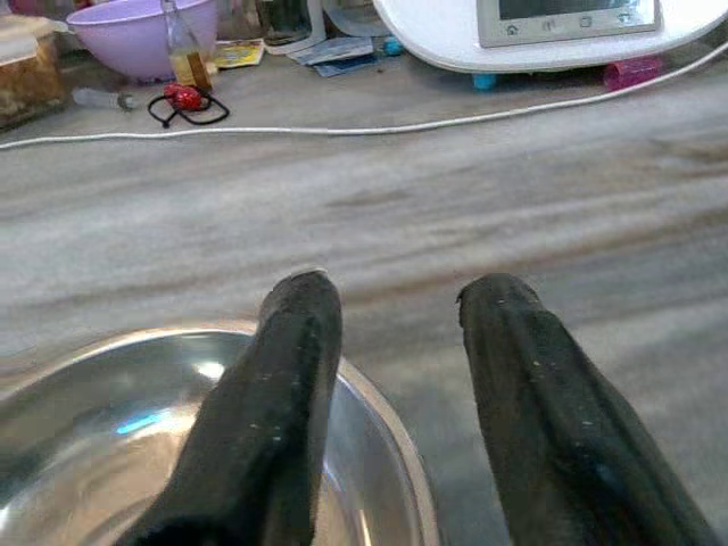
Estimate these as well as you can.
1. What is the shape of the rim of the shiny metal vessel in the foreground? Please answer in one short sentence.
The rim is round.
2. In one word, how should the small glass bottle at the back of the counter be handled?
Gently
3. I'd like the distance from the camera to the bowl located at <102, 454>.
13.9 cm
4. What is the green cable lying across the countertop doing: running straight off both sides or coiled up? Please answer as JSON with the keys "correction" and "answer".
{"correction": "The cable is white, not green.", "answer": "It runs across the countertop and is not coiled up."}
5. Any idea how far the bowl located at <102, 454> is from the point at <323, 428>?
10.6 cm
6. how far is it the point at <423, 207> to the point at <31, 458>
17.6 cm
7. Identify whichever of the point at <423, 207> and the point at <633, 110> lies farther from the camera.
the point at <633, 110>
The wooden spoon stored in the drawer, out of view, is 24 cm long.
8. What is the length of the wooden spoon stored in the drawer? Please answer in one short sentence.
The wooden spoon is 24 cm long.
